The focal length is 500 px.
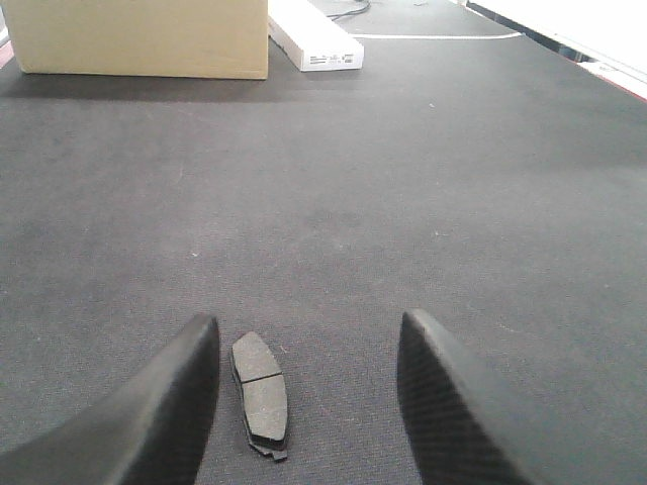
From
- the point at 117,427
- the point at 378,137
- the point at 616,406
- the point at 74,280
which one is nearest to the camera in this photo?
the point at 117,427

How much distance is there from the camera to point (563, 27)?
1.321 m

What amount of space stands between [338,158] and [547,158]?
0.325 m

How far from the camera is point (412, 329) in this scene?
111 mm

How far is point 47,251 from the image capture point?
1.697ft

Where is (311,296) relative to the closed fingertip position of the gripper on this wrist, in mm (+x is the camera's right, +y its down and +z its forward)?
(0, 44, 364)

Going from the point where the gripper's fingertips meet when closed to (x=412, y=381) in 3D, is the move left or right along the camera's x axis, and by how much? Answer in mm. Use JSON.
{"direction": "right", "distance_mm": 22}

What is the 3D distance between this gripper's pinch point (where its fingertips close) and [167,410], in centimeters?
4.8

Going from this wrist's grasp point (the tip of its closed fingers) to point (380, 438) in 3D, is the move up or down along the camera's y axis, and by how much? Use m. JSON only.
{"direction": "down", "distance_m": 0.129}

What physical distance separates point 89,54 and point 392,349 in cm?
79.7

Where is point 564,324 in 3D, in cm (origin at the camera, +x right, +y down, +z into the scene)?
(23.9, 9.9, 47.4)

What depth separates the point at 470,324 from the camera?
1.528 ft

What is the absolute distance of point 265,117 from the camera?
2.759ft

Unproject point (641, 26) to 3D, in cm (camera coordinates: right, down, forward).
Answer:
(71.5, -41.9, 108.5)

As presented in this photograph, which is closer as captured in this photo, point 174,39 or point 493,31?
point 174,39

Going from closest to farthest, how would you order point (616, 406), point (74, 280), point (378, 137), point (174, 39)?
point (616, 406), point (74, 280), point (378, 137), point (174, 39)

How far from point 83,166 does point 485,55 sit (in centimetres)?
98.4

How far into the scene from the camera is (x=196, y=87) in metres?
0.936

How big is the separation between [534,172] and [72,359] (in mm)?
638

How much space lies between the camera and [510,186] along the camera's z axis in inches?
27.23

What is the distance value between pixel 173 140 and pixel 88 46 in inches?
12.74

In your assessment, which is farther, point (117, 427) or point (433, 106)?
point (433, 106)

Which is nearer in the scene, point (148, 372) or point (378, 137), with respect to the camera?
point (148, 372)

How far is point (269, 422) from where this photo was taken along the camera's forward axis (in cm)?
35.7

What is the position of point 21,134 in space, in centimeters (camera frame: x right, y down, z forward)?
(-42.2, -12.4, 73.5)

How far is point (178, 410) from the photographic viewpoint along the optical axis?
8.4cm

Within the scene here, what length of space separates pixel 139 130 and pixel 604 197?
67.3 centimetres
